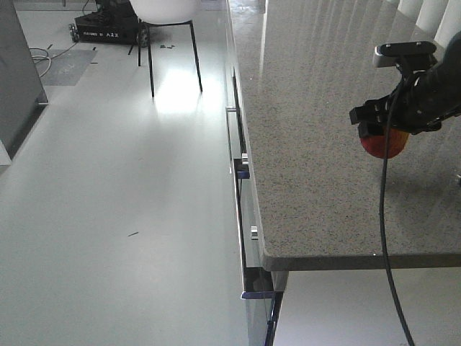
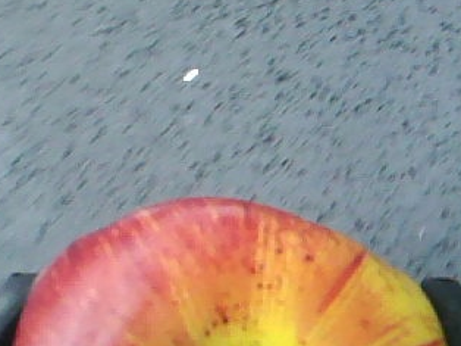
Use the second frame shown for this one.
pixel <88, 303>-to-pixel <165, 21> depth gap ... 15.8 centimetres
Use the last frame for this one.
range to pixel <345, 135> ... 24.3 centimetres
